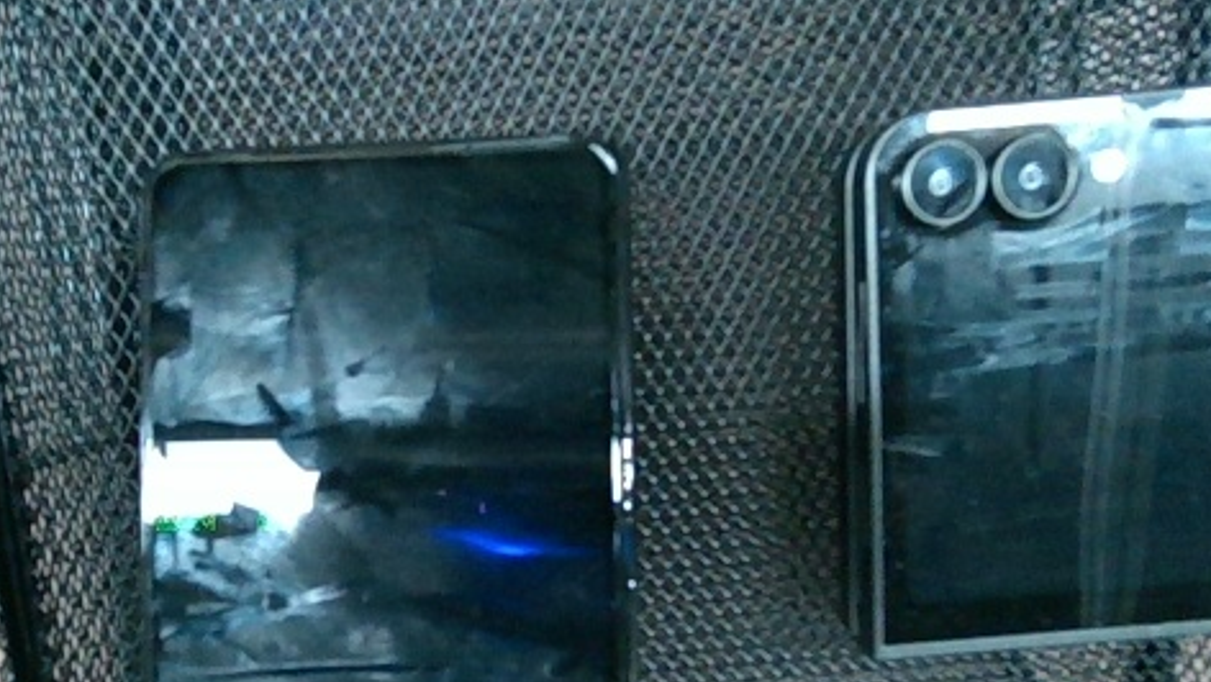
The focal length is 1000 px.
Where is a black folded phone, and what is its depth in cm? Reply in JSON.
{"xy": [1078, 390], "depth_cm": 14.7}
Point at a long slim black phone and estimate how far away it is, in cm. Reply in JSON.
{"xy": [388, 519], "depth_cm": 14.6}
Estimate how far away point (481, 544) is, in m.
0.15
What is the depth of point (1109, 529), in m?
0.15
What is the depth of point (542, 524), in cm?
14.6
